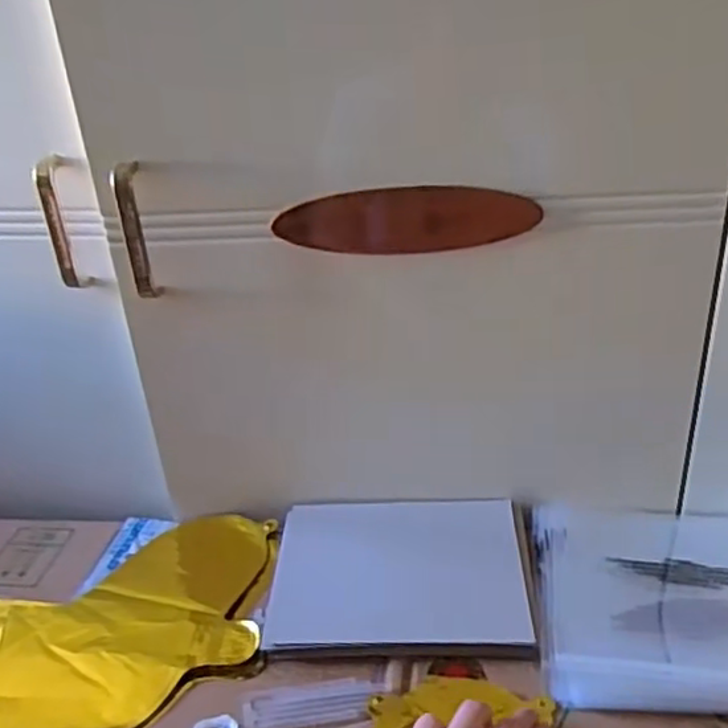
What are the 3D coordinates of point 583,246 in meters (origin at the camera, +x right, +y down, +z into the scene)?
(0.188, -0.100, 0.683)

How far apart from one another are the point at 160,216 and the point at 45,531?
1.076ft

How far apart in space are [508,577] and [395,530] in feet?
0.352

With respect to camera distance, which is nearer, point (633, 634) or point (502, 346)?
point (633, 634)

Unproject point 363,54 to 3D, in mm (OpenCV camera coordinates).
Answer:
(0, -271, 716)

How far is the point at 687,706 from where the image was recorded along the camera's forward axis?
0.515 meters

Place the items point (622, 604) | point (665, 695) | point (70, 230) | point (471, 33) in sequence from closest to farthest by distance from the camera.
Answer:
point (665, 695) → point (622, 604) → point (70, 230) → point (471, 33)

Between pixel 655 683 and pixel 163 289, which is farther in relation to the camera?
pixel 163 289

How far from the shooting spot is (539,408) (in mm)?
708

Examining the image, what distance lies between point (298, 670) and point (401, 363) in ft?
0.885

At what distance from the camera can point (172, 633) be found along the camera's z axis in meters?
0.601

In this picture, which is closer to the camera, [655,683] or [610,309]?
[655,683]

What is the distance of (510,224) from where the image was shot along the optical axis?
592mm

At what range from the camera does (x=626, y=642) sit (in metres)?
0.551

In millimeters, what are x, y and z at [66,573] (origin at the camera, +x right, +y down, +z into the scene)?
(-259, 183, 691)

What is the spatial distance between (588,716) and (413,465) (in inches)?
10.14

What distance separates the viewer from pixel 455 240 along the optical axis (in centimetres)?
61.7

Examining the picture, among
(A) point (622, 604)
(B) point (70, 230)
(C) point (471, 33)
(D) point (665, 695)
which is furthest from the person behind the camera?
(C) point (471, 33)

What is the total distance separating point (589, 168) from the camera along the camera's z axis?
0.741 metres

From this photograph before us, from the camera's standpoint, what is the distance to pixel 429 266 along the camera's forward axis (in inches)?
26.92

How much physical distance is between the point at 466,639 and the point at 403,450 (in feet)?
0.574

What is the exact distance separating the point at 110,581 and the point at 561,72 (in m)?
0.595

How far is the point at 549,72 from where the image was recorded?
2.387ft
